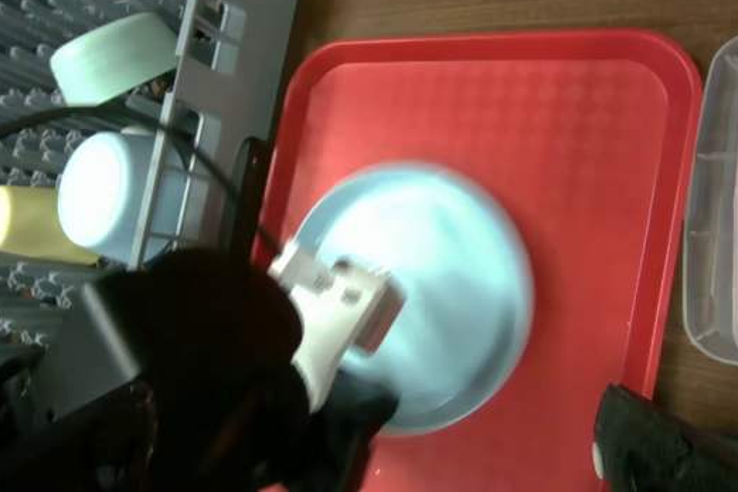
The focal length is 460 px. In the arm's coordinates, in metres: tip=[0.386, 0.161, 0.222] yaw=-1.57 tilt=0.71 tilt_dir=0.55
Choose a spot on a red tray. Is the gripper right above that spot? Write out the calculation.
Red tray: pixel (554, 114)
Where the gripper would land: (516, 343)
Error right in the picture ~ 0.030 m
Error up in the picture ~ 0.152 m
Picture right, in the arm's axes = (cos(yaw), sin(yaw)) = (cos(-1.57), sin(-1.57)) = (0.001, -1.000)
Picture up, in the arm's axes = (-sin(yaw), cos(yaw)) = (1.000, 0.001)
Move = error right * picture right + error up * picture up = 0.030 * (0.001, -1.000) + 0.152 * (1.000, 0.001) = (0.152, -0.030) m
Goal = tip + move = (0.386, 0.161) + (0.152, -0.030) = (0.538, 0.131) m
Distance to move = sqrt(0.152**2 + (-0.030)**2) = 0.155 m
Lined up (within 0.02 m)? 0.155 >= 0.02, so no
